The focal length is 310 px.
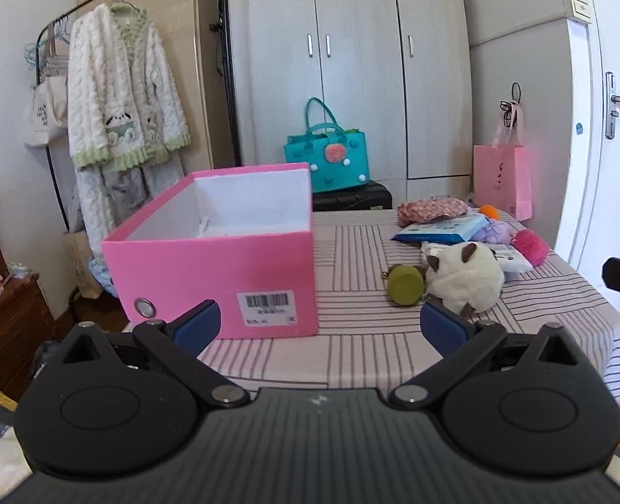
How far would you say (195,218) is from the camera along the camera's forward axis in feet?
1.661

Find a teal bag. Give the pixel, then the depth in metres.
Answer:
(327, 156), 1.051 metres

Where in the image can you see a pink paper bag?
(503, 181)

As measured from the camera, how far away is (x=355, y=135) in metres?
1.052

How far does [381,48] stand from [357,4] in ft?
0.714

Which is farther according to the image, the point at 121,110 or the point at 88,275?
the point at 88,275

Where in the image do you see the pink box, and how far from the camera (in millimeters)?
(215, 260), 250 millimeters

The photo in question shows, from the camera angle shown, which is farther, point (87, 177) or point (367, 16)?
point (367, 16)

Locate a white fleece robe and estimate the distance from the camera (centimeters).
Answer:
(119,94), 80.9 centimeters

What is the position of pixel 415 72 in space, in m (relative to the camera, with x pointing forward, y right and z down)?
(1.097, 0.442, -0.747)

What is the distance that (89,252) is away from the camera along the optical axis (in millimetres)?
1140

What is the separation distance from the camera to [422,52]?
1.057m

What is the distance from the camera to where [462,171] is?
1306 millimetres

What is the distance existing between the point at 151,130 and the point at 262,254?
3.466 feet

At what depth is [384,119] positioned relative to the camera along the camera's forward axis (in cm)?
118.7

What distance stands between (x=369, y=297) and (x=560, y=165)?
837 millimetres

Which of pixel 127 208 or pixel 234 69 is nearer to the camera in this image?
pixel 234 69

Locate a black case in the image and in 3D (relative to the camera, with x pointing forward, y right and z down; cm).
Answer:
(353,195), at (111.0, 15.5, -20.2)

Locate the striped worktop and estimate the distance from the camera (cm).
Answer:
(357, 349), 27.2 cm

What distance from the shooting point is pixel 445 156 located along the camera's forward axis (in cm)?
127.0

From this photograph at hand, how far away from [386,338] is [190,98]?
130.7cm

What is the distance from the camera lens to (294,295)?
0.267 m

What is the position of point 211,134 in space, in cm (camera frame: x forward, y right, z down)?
(128.4, -44.5, -52.3)
